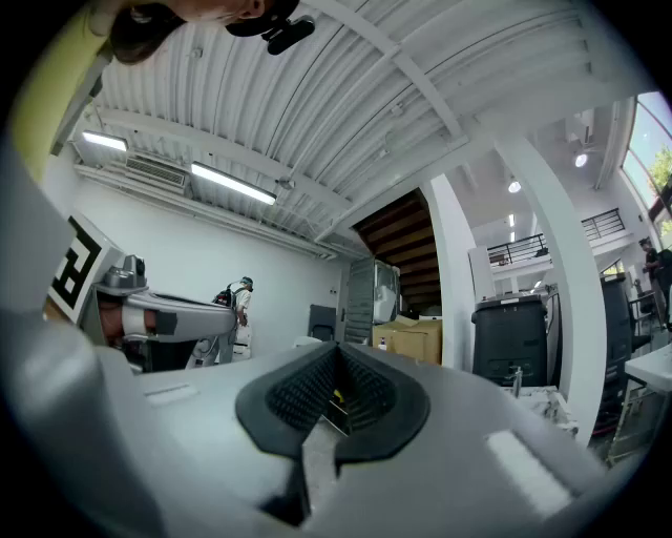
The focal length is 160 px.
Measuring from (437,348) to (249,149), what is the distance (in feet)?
9.237

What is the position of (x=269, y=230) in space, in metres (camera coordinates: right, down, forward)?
(-1.281, -0.640, 2.741)

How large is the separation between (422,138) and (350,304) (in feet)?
7.012

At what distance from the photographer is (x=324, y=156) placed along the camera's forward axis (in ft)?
5.396

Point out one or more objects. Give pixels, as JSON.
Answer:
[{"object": "black bin", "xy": [510, 335]}]

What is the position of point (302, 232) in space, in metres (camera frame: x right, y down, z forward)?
(-0.790, -0.714, 3.369)

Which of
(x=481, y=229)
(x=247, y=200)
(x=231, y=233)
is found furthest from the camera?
(x=481, y=229)

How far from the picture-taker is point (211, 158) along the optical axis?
5.139 feet

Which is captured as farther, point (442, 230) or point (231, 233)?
point (231, 233)

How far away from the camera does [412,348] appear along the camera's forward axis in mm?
1026

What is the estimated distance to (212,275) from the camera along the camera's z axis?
7.804 feet

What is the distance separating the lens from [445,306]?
1.111 meters

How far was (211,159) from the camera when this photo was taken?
158.2cm

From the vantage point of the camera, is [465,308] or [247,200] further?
[247,200]

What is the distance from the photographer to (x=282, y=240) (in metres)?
2.949

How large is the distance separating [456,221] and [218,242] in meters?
3.910

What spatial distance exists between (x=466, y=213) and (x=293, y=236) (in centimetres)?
531.1

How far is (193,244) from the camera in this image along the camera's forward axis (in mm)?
2263
